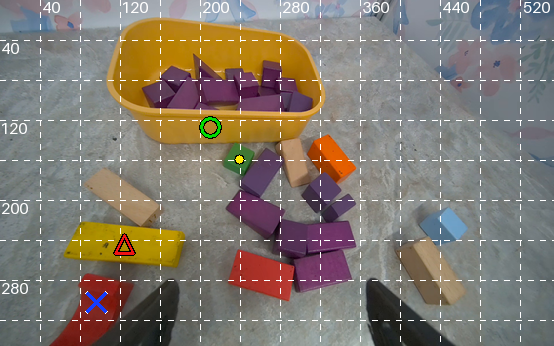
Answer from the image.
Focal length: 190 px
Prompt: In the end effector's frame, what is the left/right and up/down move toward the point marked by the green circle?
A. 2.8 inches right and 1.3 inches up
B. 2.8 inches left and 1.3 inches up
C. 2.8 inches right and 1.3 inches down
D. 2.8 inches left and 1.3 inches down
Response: B

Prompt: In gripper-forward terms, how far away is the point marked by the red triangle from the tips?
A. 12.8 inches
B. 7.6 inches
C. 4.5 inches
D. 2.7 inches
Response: D

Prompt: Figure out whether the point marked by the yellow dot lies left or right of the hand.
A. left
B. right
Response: A

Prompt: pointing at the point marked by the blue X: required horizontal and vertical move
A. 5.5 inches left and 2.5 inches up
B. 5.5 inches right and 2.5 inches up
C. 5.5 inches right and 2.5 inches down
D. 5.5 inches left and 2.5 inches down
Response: D

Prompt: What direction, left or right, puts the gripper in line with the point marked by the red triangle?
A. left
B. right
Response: A

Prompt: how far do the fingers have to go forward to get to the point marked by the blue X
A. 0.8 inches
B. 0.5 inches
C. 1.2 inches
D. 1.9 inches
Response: C

